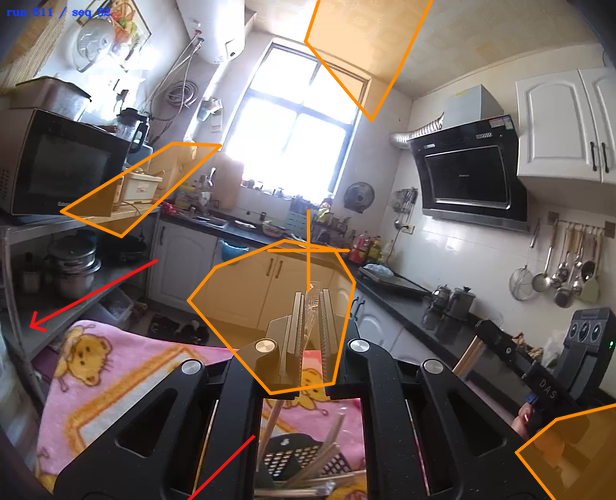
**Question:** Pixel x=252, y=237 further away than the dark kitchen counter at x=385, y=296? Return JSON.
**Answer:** {"value": true}

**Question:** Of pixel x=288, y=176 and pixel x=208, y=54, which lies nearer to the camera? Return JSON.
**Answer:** {"value": "pixel x=208, y=54"}

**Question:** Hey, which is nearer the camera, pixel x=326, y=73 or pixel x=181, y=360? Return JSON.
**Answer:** {"value": "pixel x=181, y=360"}

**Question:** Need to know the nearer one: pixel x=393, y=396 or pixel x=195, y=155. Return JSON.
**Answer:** {"value": "pixel x=393, y=396"}

